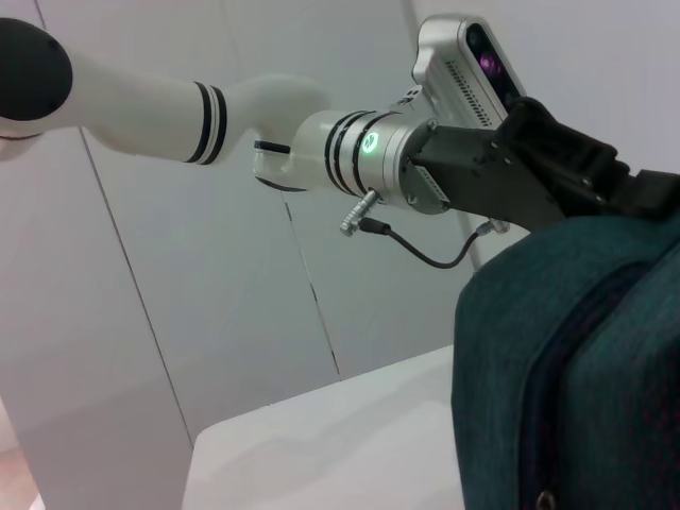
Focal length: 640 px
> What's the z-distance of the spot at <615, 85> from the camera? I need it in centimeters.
73.9 cm
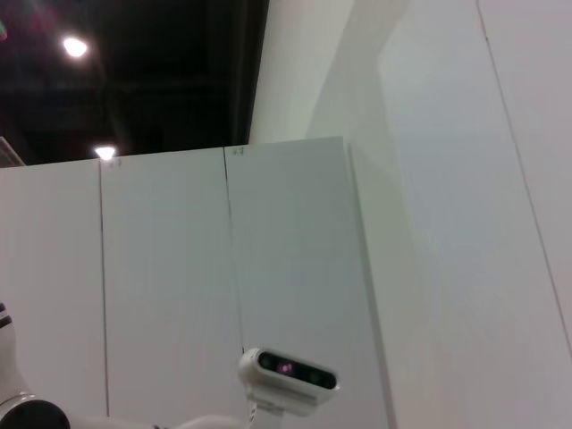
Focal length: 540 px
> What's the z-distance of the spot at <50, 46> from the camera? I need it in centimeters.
430.8 cm
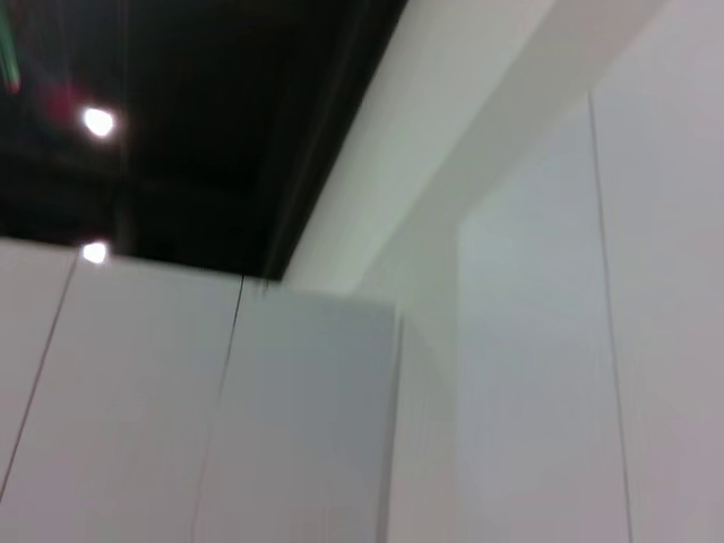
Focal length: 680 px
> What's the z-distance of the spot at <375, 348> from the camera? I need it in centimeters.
164.3 cm
